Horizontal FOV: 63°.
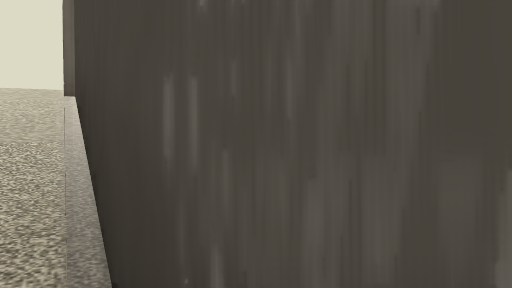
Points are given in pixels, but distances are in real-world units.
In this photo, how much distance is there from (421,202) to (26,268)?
1420 mm

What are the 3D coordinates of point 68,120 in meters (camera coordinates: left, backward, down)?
(1.636, -3.639, -0.205)

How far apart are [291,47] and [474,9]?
0.391 feet

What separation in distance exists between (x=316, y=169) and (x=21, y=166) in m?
2.439

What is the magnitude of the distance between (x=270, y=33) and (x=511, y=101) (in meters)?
0.168

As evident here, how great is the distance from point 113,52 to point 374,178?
1052mm

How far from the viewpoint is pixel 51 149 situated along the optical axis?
104.92 inches

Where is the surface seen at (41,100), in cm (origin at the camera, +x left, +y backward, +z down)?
(237.7, -462.3, -48.2)

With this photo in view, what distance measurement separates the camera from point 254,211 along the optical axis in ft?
0.959

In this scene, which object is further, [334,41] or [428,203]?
[334,41]

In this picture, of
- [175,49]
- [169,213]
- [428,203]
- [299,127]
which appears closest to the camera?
[428,203]

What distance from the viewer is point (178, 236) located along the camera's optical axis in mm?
491

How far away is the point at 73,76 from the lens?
509.1 cm

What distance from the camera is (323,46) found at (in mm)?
212

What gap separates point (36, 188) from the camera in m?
1.968

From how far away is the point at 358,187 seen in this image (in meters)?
0.188

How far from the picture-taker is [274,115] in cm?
26.2

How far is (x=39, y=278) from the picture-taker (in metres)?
1.243

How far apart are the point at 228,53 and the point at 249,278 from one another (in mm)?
174

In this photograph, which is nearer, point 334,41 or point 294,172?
point 334,41

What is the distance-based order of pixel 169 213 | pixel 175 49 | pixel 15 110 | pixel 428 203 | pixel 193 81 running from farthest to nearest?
pixel 15 110
pixel 169 213
pixel 175 49
pixel 193 81
pixel 428 203

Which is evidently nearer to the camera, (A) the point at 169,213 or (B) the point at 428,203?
(B) the point at 428,203

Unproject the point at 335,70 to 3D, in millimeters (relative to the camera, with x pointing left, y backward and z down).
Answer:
(-39, -203, -36)
